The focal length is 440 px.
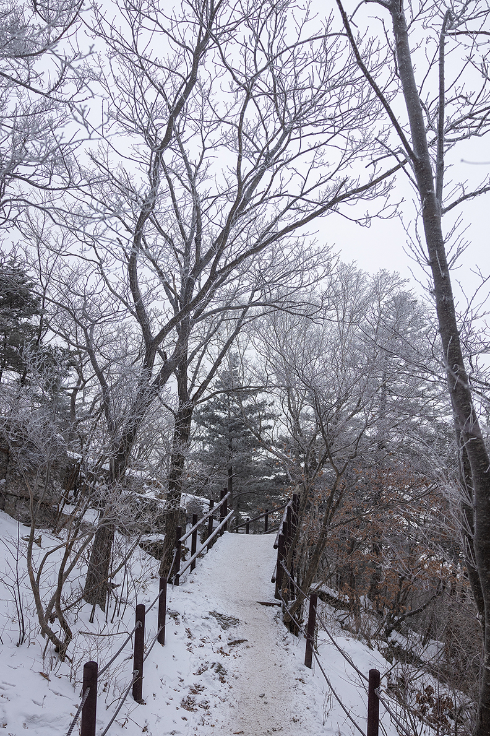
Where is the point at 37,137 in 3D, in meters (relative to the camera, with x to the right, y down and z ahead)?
(-1.84, -2.05, 3.93)

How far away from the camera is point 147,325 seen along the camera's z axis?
288 inches

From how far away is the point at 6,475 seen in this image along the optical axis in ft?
33.1

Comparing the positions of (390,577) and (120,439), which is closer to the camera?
(120,439)

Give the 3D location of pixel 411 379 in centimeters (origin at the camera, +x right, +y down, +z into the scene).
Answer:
(366, 27, 969)

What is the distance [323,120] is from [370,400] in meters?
5.10

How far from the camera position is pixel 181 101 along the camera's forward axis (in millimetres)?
6891

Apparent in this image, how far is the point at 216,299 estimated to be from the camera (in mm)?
7313

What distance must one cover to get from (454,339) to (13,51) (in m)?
5.11

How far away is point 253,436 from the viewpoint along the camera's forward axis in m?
21.8

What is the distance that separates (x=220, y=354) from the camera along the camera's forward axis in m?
11.8

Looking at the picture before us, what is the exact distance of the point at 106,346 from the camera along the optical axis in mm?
7547

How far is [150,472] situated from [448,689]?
19.6 feet

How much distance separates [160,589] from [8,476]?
5.81 m

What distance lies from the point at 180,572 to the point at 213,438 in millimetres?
13246

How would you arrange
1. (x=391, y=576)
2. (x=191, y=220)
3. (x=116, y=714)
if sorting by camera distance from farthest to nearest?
(x=391, y=576)
(x=191, y=220)
(x=116, y=714)

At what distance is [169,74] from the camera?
744cm

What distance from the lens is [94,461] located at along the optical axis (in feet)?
18.6

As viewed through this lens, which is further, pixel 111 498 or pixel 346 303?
pixel 346 303

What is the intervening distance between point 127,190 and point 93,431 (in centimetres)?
324

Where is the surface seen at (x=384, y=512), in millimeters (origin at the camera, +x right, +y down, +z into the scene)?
(3475, 3600, 10902)

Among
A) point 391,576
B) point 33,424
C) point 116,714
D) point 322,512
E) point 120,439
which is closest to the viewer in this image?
point 116,714
